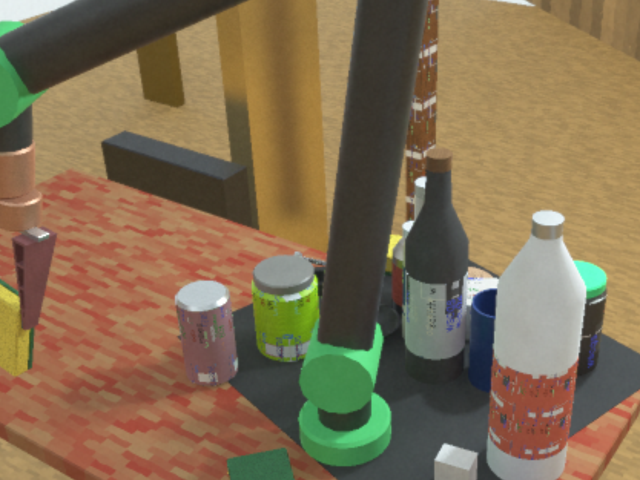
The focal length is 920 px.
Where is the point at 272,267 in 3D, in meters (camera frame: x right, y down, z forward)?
(-0.060, 0.035, 1.180)

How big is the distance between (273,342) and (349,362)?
240 millimetres

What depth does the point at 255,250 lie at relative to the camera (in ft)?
4.778

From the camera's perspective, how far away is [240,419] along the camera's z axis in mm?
1112

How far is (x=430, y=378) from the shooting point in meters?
1.142

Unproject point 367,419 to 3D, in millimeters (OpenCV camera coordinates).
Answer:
(54, 203, 1037)

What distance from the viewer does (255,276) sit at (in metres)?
1.163

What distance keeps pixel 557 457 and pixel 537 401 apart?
0.094 meters

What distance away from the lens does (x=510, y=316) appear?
894 mm

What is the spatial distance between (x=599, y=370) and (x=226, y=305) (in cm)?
47.8

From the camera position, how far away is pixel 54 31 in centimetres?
86.6

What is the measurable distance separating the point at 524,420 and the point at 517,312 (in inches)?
5.26

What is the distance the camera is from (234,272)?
1.404 metres

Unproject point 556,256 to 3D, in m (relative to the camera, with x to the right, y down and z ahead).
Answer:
(0.226, 0.016, 0.869)

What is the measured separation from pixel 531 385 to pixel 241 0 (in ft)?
1.529

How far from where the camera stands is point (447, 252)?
1.052 m

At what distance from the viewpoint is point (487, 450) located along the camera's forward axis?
1.022 metres
